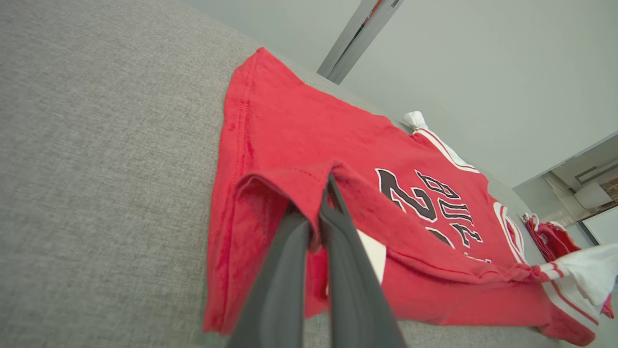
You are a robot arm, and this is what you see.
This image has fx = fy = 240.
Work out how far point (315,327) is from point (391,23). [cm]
Approx. 62.4 centimeters
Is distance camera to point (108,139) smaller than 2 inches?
No
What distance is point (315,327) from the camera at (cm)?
Approx. 12.7 centimeters
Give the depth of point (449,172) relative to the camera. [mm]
Approx. 334 millimeters
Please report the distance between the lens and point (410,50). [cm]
Approx. 59.0 centimeters
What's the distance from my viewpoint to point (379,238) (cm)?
Approx. 13.0 centimeters
